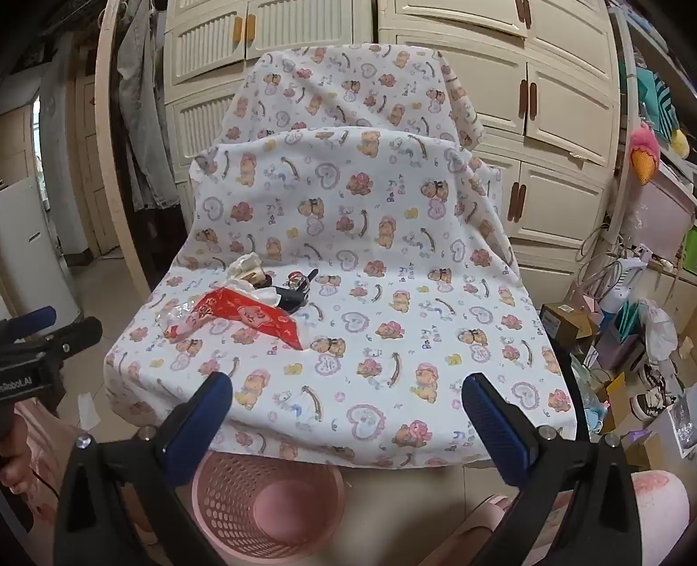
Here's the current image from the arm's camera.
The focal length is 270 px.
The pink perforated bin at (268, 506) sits 16.5 inches from the camera.
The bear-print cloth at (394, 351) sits 10.9 inches from the camera.
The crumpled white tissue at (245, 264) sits 14.1 inches from the camera.
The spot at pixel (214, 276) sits 16.1 inches from the camera.
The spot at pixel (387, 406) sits 8.7 inches from the camera.
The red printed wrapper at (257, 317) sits 11.3 inches from the camera.
